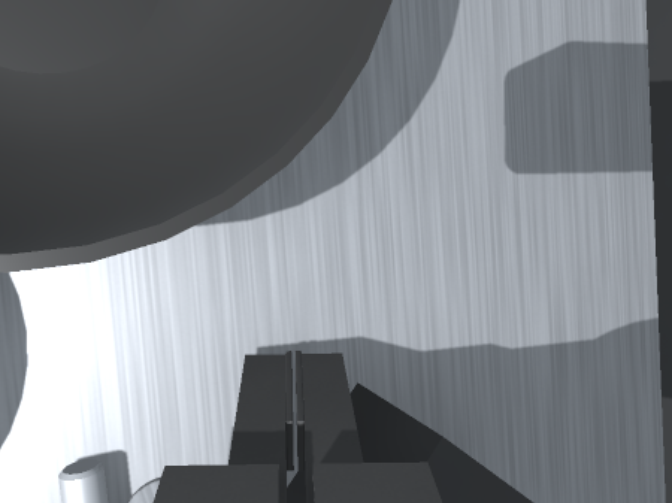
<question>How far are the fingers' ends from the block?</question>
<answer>48 millimetres</answer>
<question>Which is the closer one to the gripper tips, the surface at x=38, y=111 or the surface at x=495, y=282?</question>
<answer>The surface at x=495, y=282</answer>
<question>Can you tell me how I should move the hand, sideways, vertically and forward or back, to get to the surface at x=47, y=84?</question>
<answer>59 millimetres left; 73 millimetres up; 8 millimetres forward</answer>
